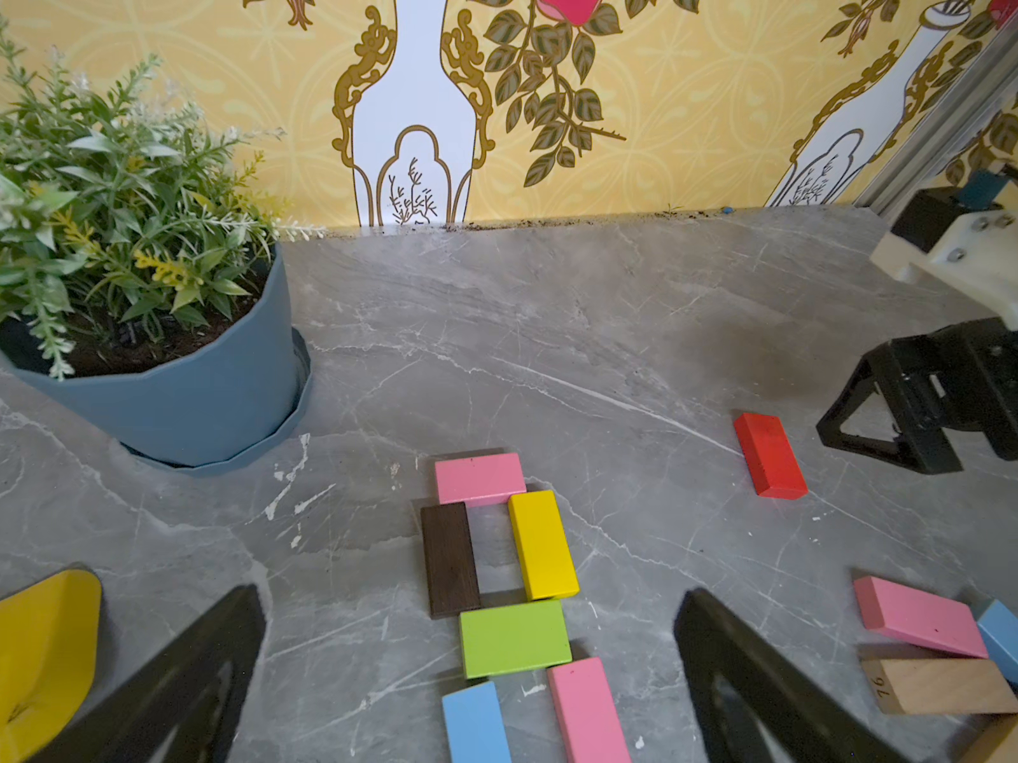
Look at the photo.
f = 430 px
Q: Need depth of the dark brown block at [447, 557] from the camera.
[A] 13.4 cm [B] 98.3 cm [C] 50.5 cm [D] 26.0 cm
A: [D] 26.0 cm
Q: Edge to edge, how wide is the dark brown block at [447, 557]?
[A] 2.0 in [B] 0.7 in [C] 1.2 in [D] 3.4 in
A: [C] 1.2 in
